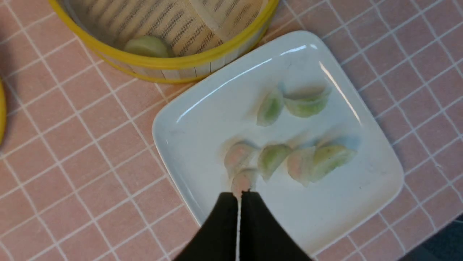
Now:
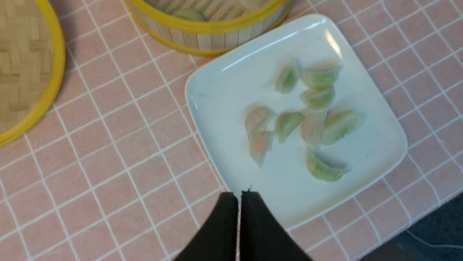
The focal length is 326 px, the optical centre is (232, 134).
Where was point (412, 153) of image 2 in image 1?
[407, 181]
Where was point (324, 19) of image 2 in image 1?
[310, 35]
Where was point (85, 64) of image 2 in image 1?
[32, 102]
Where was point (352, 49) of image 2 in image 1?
[342, 68]
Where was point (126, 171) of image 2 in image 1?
[93, 221]
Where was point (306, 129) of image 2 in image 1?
[293, 166]
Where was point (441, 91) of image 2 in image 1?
[440, 109]
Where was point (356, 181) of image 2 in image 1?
[348, 219]
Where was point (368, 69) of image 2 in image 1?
[360, 90]
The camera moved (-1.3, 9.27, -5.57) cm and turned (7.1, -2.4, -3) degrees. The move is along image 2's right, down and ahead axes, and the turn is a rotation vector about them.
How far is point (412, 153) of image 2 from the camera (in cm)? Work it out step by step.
In image 1: (407, 181)
Lens distortion: small
Corrected for the turn = (407, 181) rotated by (-7.1, 2.4, 3) degrees = (426, 235)
Disparity in y = 235 - 153 = 82 px
Pixels from centre = 235 - 134 = 101 px
Depth = (focal length · move down - pixels from centre · move ahead) / disparity = (326 · 9.27 - 101 · (-5.57)) / 82 = (3022.02 - (-562.57)) / 82 = 3584.59 / 82 = 43.7 cm
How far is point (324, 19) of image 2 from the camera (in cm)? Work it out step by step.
In image 1: (310, 35)
Lens distortion: small
Corrected for the turn = (310, 35) rotated by (-7.1, 2.4, 3) degrees = (326, 81)
Disparity in y = 81 - 19 = 62 px
Pixels from centre = 81 - 134 = -53 px
Depth = (focal length · move down - pixels from centre · move ahead) / disparity = (326 · 9.27 - (-53) · (-5.57)) / 62 = (3022.02 - 295.21) / 62 = 2726.81 / 62 = 44.0 cm
